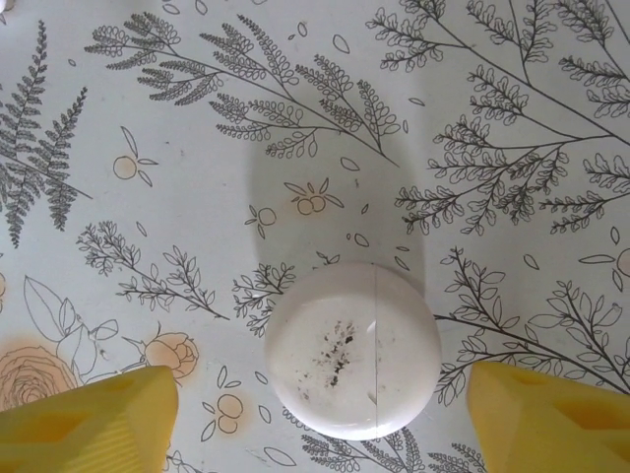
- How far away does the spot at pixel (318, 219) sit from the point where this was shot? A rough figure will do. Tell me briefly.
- About 12 cm from the camera.
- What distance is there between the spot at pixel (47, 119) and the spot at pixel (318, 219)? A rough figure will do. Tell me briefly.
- About 10 cm.
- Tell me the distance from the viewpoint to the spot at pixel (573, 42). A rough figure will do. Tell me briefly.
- 11 cm from the camera.
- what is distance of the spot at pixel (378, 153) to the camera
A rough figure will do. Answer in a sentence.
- It's 12 cm away.
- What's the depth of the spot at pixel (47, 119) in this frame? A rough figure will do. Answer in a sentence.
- I'd estimate 13 cm.
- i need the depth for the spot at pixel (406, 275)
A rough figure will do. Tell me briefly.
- Around 12 cm.
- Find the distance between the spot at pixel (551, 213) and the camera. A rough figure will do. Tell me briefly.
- 11 cm from the camera.
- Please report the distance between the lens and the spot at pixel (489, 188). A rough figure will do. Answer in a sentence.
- The spot at pixel (489, 188) sits about 11 cm away.
